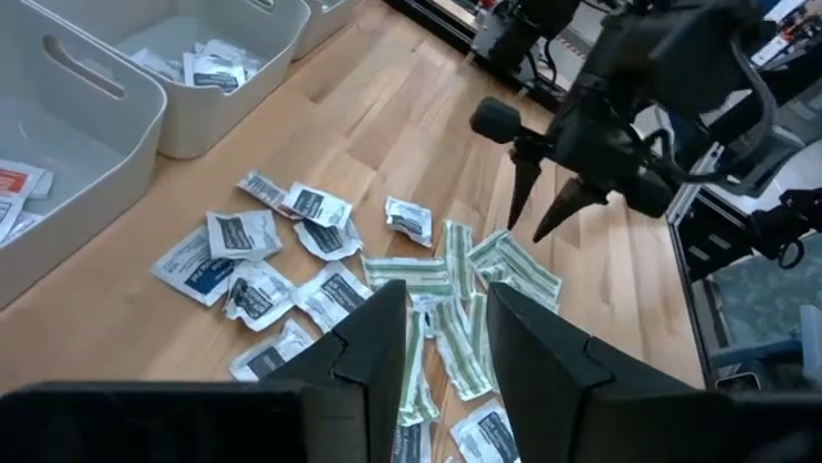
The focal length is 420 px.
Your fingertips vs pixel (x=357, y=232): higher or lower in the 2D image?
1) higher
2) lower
2
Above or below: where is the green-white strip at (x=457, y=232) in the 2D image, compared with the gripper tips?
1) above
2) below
1
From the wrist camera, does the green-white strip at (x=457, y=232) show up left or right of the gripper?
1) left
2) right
2
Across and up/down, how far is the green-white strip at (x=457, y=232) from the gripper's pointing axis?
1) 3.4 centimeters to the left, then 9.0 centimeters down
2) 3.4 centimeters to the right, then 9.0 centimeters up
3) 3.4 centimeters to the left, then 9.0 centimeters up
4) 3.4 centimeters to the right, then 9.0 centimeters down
4
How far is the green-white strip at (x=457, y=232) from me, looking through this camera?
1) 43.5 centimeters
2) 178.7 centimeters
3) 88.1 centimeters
1
